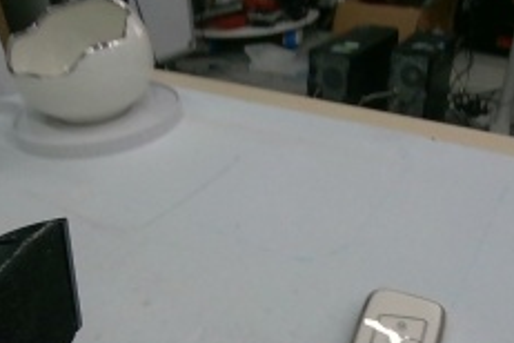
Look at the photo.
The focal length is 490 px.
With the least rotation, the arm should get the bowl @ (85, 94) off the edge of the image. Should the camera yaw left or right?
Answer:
Right
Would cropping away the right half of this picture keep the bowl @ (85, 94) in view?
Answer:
Yes
